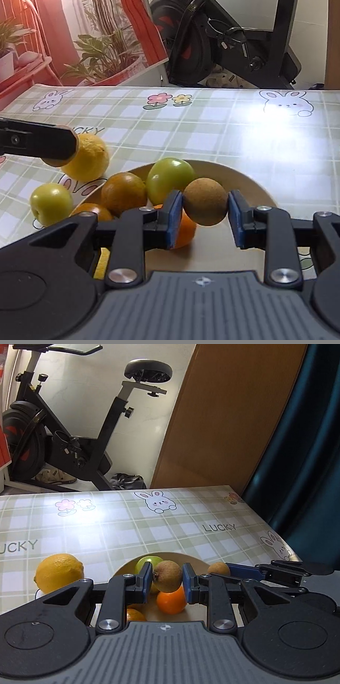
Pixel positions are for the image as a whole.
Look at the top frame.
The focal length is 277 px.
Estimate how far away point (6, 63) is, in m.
0.762
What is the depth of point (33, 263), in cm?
5.4
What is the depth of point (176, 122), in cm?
37.1
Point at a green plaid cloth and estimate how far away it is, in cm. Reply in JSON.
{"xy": [315, 144], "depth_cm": 29.5}
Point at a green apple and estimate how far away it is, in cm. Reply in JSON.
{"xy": [170, 180], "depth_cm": 22.6}
